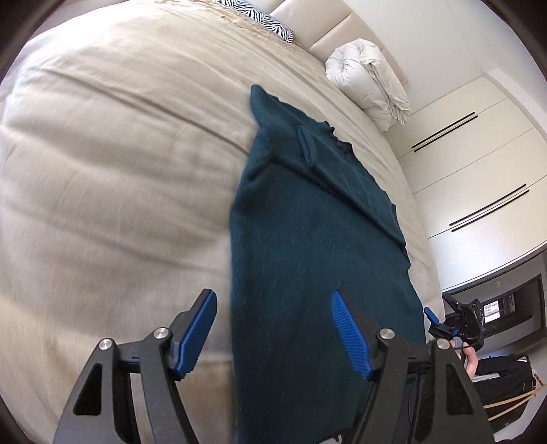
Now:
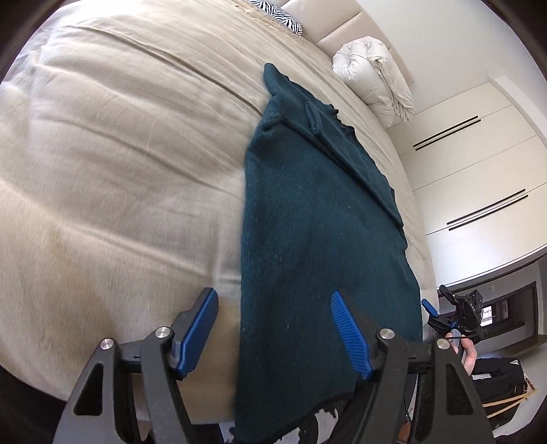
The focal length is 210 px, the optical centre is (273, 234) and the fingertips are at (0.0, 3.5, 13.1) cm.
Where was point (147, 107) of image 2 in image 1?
[112, 180]
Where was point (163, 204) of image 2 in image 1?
[146, 301]
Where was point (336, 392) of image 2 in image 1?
[337, 428]
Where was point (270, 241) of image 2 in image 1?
[260, 319]
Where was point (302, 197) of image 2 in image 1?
[295, 254]
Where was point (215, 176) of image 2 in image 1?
[196, 254]
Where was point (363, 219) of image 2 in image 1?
[363, 253]
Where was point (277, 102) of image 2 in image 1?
[265, 137]
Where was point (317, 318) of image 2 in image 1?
[316, 369]
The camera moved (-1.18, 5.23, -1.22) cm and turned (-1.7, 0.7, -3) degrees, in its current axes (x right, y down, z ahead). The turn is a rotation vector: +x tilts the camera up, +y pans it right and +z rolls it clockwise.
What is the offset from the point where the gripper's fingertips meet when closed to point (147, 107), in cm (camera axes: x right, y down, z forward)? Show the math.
Match in image 1: (112, 180)
Lens distortion: too large to triangulate
Estimated depth ≈ 11.9 cm
Right of the camera ≈ -9.8 cm
Down from the camera ≈ -9.9 cm
Offset = (right, down, depth) − fingertips = (-9.8, -9.9, 11.9) − (0.0, 3.5, 13.1) = (-9.8, -13.4, -1.2) cm
Between the fingers? no
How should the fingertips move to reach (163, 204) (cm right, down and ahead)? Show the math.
Match in image 1: (146, 301)
Lens distortion: too large to triangulate
Estimated depth ≈ 11.6 cm
Right of the camera ≈ -6.8 cm
Down from the camera ≈ -1.8 cm
Offset = (right, down, depth) − fingertips = (-6.8, -1.8, 11.6) − (0.0, 3.5, 13.1) = (-6.8, -5.3, -1.5) cm
Between the fingers? no
